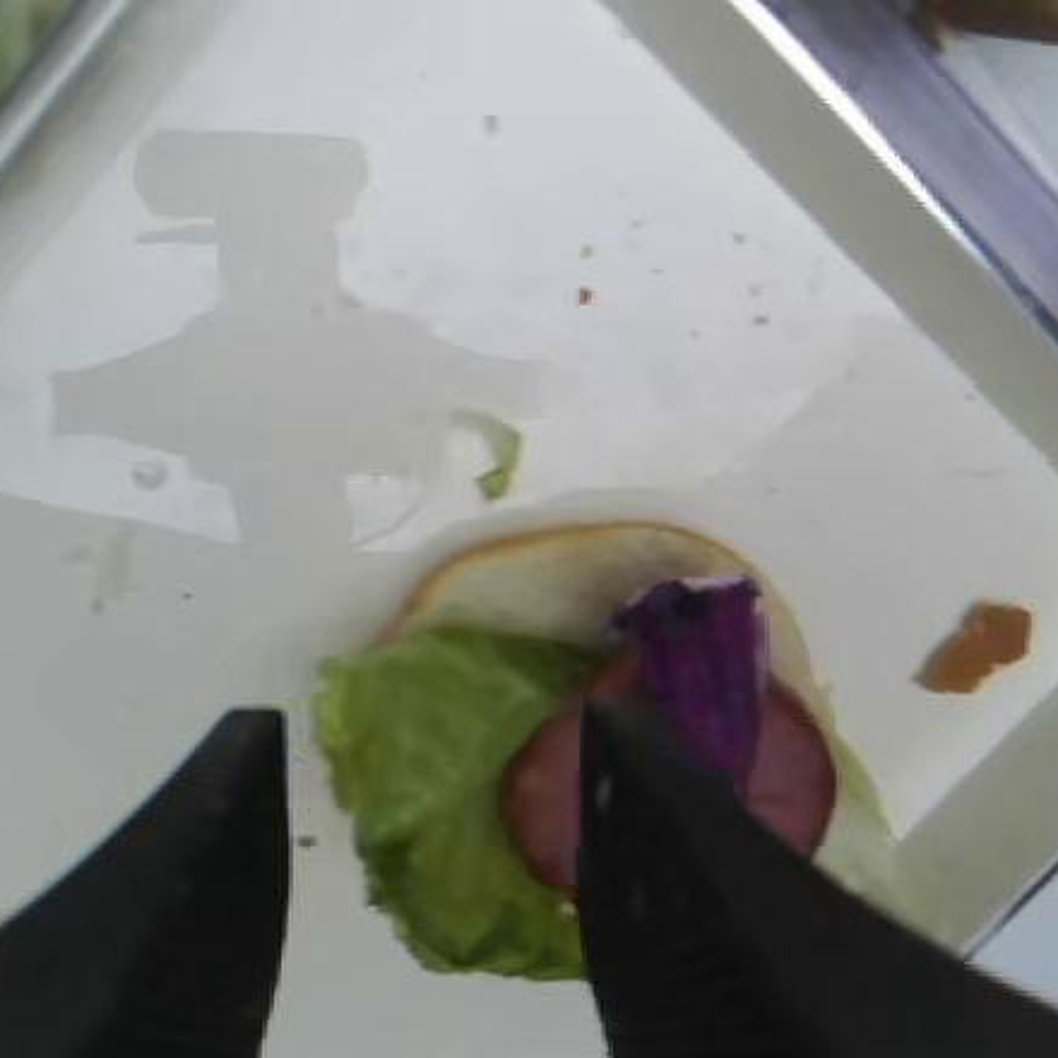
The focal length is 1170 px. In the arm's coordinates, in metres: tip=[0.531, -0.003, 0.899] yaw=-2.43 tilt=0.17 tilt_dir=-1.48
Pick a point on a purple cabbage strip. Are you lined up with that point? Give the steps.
Purple cabbage strip: at (700, 631)
Going straight down, the gripper lands at: (373, 537)
Gap right in the picture ≈ 0.052 m
Gap up in the picture ≈ -0.008 m
Picture right, in the arm's axes = (cos(yaw), sin(yaw)) = (cos(-2.43), sin(-2.43)) = (-0.757, -0.653)
Picture up, in the arm's axes = (-sin(yaw), cos(yaw)) = (0.653, -0.757)
Move = gap right · picture right + gap up · picture up = 0.052 · (-0.757, -0.653) + (-0.008) · (0.653, -0.757) = (-0.045, -0.028) m
Goal = tip + move = (0.531, -0.003) + (-0.045, -0.028) = (0.486, -0.031) m
Length of the move = √((-0.045)² + (-0.028)²) = 0.053 m
Lined up (within 0.02 m)? 0.053 ≥ 0.02, so no
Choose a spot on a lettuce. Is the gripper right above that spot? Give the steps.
Lettuce: at (421, 715)
Going straight down, the gripper lands at: (373, 537)
Gap right in the picture ≈ 0.007 m
Gap up in the picture ≈ -0.023 m
Picture right, in the arm's axes = (cos(yaw), sin(yaw)) = (cos(-2.43), sin(-2.43)) = (-0.757, -0.653)
Picture up, in the arm's axes = (-sin(yaw), cos(yaw)) = (0.653, -0.757)
Move = gap right · picture right + gap up · picture up = 0.007 · (-0.757, -0.653) + (-0.023) · (0.653, -0.757) = (-0.020, 0.013) m
Goal = tip + move = (0.531, -0.003) + (-0.020, 0.013) = (0.511, 0.010) m
Length of the move = √((-0.020)² + 0.013²) = 0.024 m
Lined up (within 0.02 m)? 0.024 ≥ 0.02, so no
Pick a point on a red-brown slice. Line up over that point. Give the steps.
Red-brown slice: at (792, 782)
Going straight down, the gripper lands at: (373, 537)
Gap right in the picture ≈ 0.075 m
Gap up in the picture ≈ -0.043 m
Picture right, in the arm's axes = (cos(yaw), sin(yaw)) = (cos(-2.43), sin(-2.43)) = (-0.757, -0.653)
Picture up, in the arm's axes = (-sin(yaw), cos(yaw)) = (0.653, -0.757)
Move = gap right · picture right + gap up · picture up = 0.075 · (-0.757, -0.653) + (-0.043) · (0.653, -0.757) = (-0.085, -0.016) m
Goal = tip + move = (0.531, -0.003) + (-0.085, -0.016) = (0.446, -0.019) m
Length of the move = √((-0.085)² + (-0.016)²) = 0.086 m
Lined up to begin with (within 0.02 m)? 0.086 ≥ 0.02, so no
